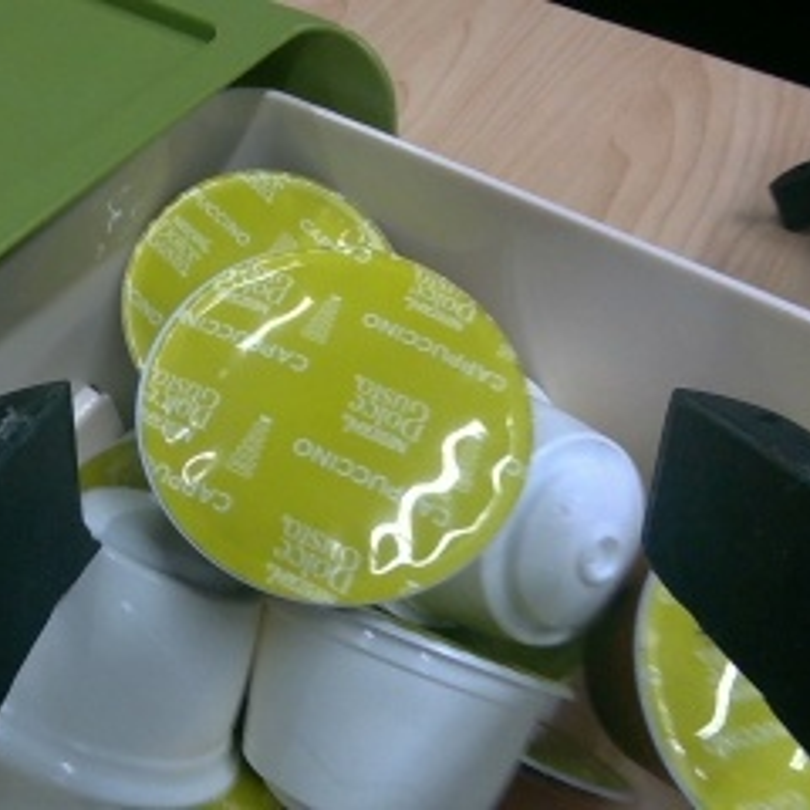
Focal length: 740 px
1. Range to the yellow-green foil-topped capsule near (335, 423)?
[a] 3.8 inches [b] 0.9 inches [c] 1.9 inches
[a] 3.8 inches
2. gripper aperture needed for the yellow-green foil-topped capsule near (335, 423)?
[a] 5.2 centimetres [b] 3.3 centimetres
[a] 5.2 centimetres
